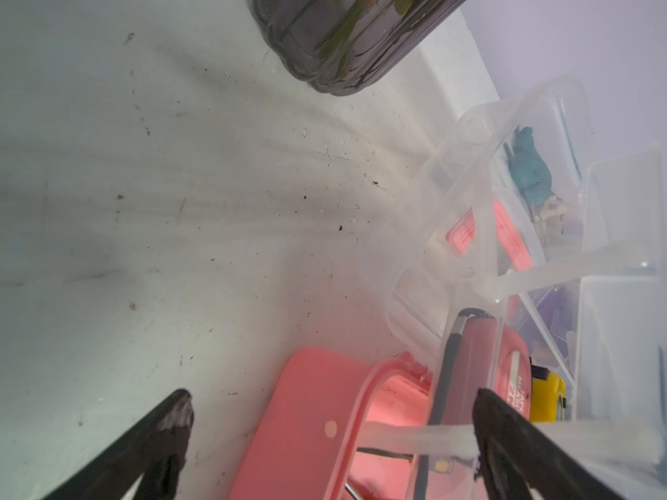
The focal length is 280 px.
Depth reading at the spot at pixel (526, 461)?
Maybe 70 millimeters.
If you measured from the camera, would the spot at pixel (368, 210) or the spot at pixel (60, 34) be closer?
Should be the spot at pixel (60, 34).
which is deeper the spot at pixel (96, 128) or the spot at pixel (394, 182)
My answer is the spot at pixel (394, 182).
